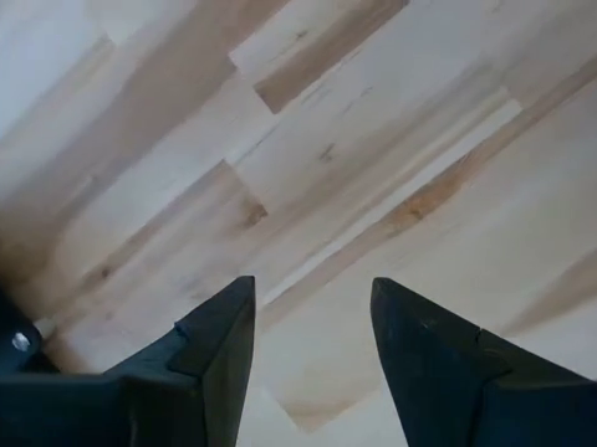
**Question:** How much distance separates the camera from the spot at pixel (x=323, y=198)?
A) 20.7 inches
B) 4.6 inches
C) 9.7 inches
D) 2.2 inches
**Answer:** C) 9.7 inches

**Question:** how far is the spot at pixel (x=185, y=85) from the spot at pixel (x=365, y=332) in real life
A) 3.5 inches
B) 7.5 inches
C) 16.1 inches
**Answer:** B) 7.5 inches

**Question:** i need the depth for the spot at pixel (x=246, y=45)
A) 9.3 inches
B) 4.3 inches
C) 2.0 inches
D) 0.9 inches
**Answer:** A) 9.3 inches

